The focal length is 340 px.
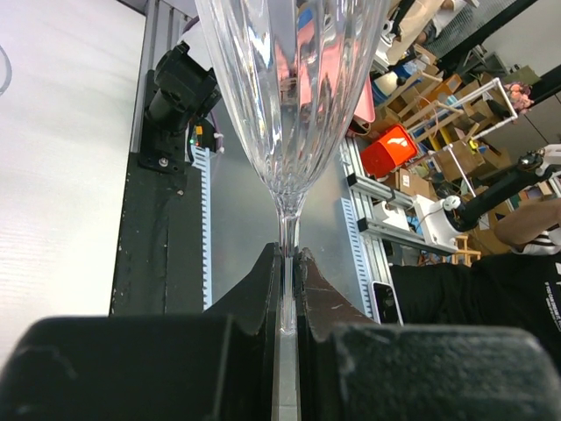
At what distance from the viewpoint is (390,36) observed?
1302 millimetres

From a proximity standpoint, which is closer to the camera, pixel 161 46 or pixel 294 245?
pixel 294 245

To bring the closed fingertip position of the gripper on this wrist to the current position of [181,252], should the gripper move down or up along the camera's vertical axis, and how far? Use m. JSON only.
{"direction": "down", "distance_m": 0.038}

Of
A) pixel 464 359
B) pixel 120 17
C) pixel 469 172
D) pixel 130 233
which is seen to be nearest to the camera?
pixel 464 359

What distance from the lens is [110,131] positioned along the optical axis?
19.25 inches

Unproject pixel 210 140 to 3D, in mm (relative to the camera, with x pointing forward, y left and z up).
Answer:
(607, 131, 124)

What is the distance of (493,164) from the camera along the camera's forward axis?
3.48 m

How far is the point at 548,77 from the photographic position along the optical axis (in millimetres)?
3325

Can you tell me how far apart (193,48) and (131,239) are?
0.25 m

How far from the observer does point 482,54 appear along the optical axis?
4.13 metres

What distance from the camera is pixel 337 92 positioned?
10.0cm

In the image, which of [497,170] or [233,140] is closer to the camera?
[233,140]

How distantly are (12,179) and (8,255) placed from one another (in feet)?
0.30

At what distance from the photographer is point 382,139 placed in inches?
103.56

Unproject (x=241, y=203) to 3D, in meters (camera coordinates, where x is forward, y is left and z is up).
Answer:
(0.588, 0.074, 0.012)

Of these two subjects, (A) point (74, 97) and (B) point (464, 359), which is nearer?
(B) point (464, 359)

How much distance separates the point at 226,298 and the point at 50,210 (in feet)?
1.31

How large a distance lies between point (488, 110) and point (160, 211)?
3.74 metres

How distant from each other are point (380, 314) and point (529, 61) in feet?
13.54

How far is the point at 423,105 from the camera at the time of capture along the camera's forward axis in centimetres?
319.2

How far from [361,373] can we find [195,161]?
56.3 centimetres

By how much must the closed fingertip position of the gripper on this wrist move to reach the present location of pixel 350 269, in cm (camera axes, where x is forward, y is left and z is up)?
(56.0, -13.4, -10.2)

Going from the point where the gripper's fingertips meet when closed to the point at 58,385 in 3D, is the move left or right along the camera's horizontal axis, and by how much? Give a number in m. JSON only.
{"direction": "left", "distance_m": 0.021}

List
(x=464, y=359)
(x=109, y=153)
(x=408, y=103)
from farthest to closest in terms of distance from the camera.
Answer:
(x=408, y=103)
(x=109, y=153)
(x=464, y=359)

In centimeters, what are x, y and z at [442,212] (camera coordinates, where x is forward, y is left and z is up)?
(94.4, -43.5, -0.4)

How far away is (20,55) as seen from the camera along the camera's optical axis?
17.73 inches

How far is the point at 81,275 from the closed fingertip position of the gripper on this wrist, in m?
0.34
